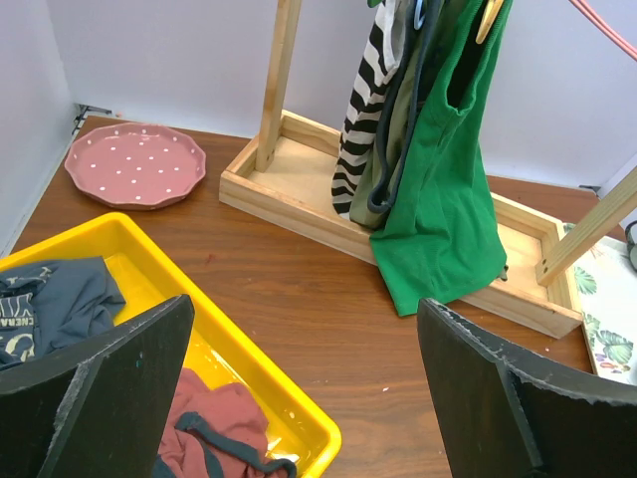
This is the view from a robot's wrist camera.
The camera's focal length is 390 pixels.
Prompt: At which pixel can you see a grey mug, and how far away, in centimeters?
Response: Not found

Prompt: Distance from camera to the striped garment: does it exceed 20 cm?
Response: Yes

